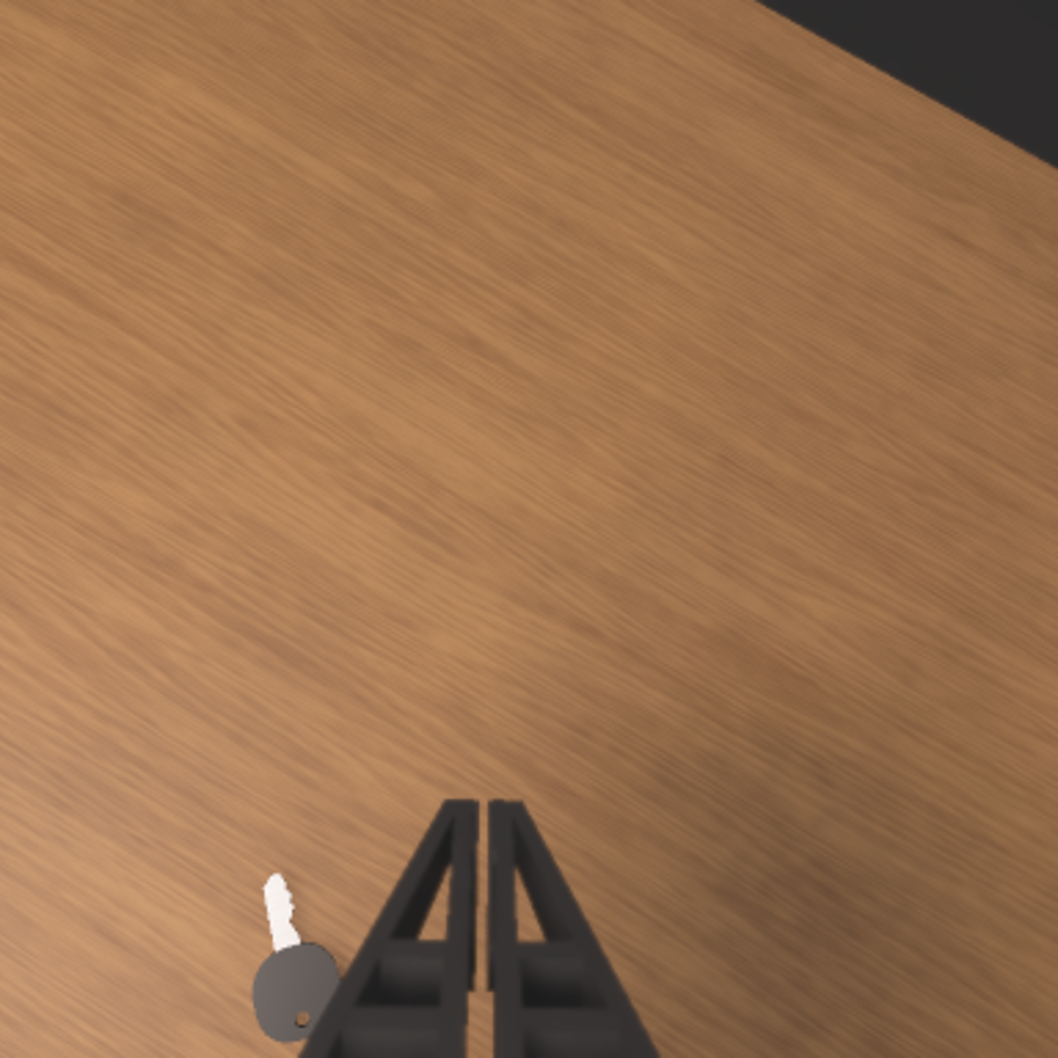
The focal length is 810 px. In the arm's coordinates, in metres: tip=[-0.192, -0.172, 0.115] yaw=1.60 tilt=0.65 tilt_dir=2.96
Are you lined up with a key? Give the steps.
Key: at (290, 973)
Where the gripper would land if lowered straight down: (403, 831)
Error right in the picture ≈ -0.031 m
Error up in the picture ≈ -0.040 m
Picture right, in the arm's axes = (cos(yaw), sin(yaw)) = (cos(1.60), sin(1.60)) = (-0.029, 1.000)
Picture up, in the arm's axes = (-sin(yaw), cos(yaw)) = (-1.000, -0.029)
Move = error right × picture right + error up × picture up = -0.031 × (-0.029, 1.000) + (-0.040) × (-1.000, -0.029) = (0.041, -0.030) m
New position = tip + move = (-0.192, -0.172) + (0.041, -0.030) = (-0.151, -0.202) m
Distance to move = √(0.041² + (-0.030)²) = 0.051 m
Lined up (within 0.02 m)? 0.051 ≥ 0.02, so no
